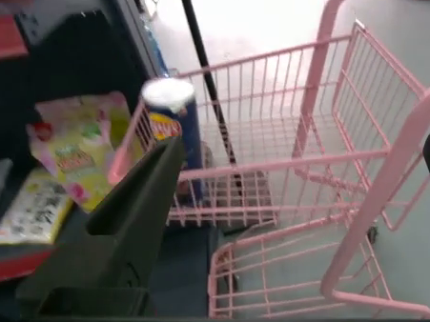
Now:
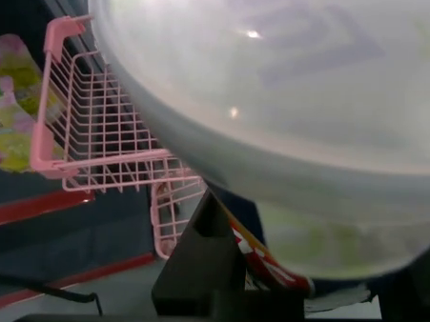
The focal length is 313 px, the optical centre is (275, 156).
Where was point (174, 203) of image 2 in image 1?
[233, 274]
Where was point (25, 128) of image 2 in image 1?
[111, 167]
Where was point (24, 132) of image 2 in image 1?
[109, 172]
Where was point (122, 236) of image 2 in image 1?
[177, 306]
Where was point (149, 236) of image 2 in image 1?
[204, 304]
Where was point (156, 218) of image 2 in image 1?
[213, 289]
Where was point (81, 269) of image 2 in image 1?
out of view
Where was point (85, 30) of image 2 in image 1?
hidden
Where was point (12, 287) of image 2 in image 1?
out of view
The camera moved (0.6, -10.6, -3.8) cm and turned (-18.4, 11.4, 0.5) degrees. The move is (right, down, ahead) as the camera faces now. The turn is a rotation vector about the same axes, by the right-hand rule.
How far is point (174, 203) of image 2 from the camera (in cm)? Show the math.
Match in image 1: (233, 274)
Lens distortion: small
Without the rotation = (233, 274) rotated by (18.4, -11.4, -0.5) degrees = (172, 171)
Disparity in y = 171 - 203 = -32 px
Pixels from centre = 171 - 156 = 15 px
Depth = (focal length × move down - pixels from centre × move ahead) / disparity = (313 × (-10.6) - 15 × (-3.8)) / (-32) = (-3317.8 - (-57)) / (-32) = -3260.8 / (-32) = 101.9 cm
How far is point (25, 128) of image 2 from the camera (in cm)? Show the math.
Match in image 1: (111, 167)
Lens distortion: small
Without the rotation = (111, 167) rotated by (18.4, -11.4, -0.5) degrees = (10, 60)
Disparity in y = 60 - 128 = -68 px
Pixels from centre = 60 - 156 = -96 px
Depth = (focal length × move down - pixels from centre × move ahead) / disparity = (313 × (-10.6) - (-96) × (-3.8)) / (-68) = (-3317.8 - 364.8) / (-68) = -3682.6 / (-68) = 54.2 cm
